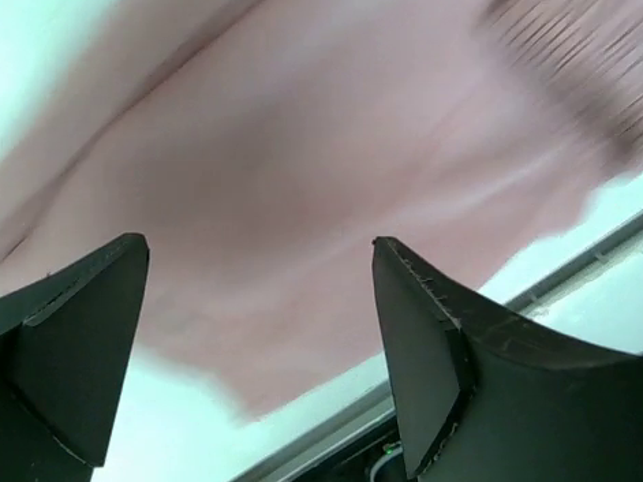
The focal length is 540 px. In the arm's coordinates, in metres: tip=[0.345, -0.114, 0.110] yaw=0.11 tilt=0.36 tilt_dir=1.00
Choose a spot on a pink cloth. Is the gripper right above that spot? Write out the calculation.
Pink cloth: pixel (415, 48)
Where the gripper would land: (212, 98)
Offset right in the picture ~ 0.090 m
Offset up in the picture ~ 0.014 m
Picture right, in the arm's axes = (cos(yaw), sin(yaw)) = (cos(0.11), sin(0.11)) = (0.994, 0.110)
Picture up, in the arm's axes = (-sin(yaw), cos(yaw)) = (-0.110, 0.994)
Move = offset right * picture right + offset up * picture up = 0.090 * (0.994, 0.110) + 0.014 * (-0.110, 0.994) = (0.088, 0.024) m
Goal = tip + move = (0.345, -0.114) + (0.088, 0.024) = (0.433, -0.090) m
Length of the move = sqrt(0.088**2 + 0.024**2) = 0.091 m
Lined up (within 0.02 m)? 0.091 >= 0.02, so no
